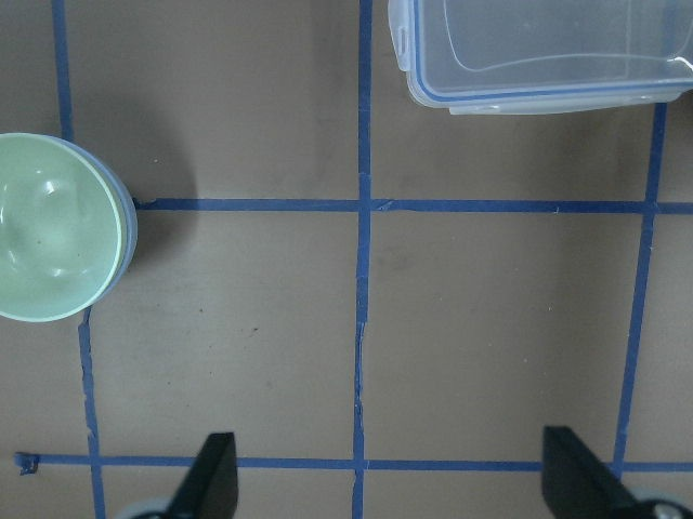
The scene depth at the surface at (625, 74) is 40.1 centimeters.
The camera's distance to the surface at (413, 159) comes out to 41.6 centimeters.
The surface at (108, 76) is at a depth of 40.8 centimeters.
The picture puts the surface at (391, 334) at a depth of 44.4 centimeters.
From where the picture was taken, the surface at (49, 127) is about 41.8 centimeters away.
The surface at (557, 242) lies at roughly 42.5 centimeters from the camera.
From where the picture was taken, the surface at (380, 302) is about 43.9 centimeters away.
The Euclidean distance from the surface at (625, 74) to the surface at (49, 127) measures 47.2 centimeters.
